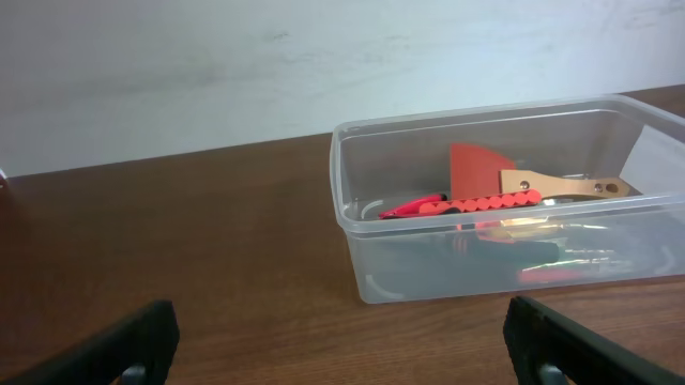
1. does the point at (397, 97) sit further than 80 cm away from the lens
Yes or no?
no
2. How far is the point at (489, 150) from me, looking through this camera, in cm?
The camera is separated from the point at (489, 150) by 38.6 cm.
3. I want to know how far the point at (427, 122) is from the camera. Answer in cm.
The point at (427, 122) lies at roughly 37.7 cm from the camera.
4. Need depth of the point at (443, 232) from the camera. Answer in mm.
The distance between the lens and the point at (443, 232) is 255 mm.
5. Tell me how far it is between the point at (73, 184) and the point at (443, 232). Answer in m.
The estimated distance from the point at (443, 232) to the point at (73, 184) is 0.601 m.
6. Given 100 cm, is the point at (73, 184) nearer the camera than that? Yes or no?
yes
